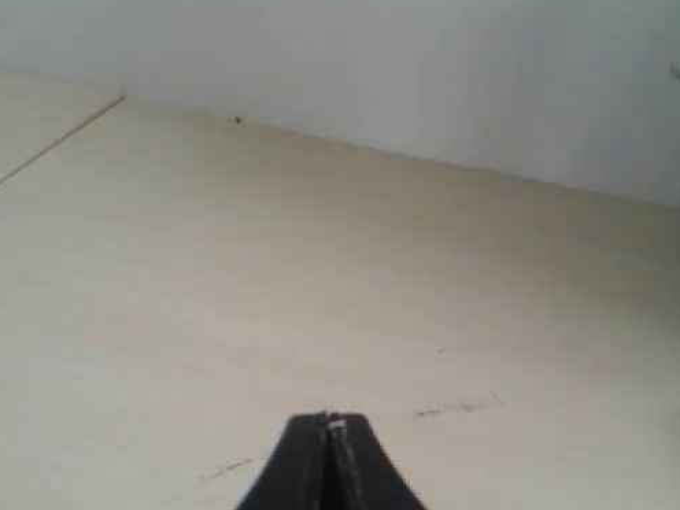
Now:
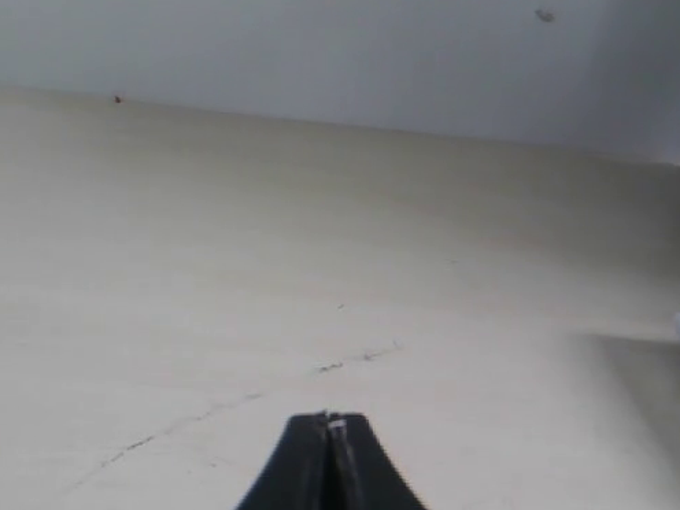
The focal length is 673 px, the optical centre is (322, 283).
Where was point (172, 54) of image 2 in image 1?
[293, 81]
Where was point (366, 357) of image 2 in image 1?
[463, 406]
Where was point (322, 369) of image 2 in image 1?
[418, 413]
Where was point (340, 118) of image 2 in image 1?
[450, 157]
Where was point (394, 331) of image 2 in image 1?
[493, 383]
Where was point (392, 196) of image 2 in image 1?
[498, 242]
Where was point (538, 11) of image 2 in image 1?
[673, 67]
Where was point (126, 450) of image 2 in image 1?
[223, 470]
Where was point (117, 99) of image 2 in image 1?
[237, 120]
